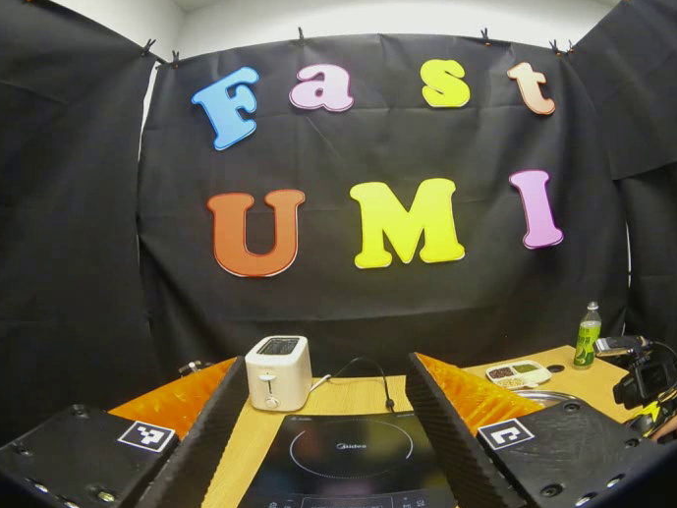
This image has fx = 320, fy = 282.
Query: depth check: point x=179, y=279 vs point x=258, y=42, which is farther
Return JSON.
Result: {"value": "point x=258, y=42"}
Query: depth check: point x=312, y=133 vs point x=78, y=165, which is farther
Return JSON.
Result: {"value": "point x=312, y=133"}
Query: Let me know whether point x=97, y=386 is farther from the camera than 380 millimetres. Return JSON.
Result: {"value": true}
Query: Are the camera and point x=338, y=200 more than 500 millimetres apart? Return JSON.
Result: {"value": true}
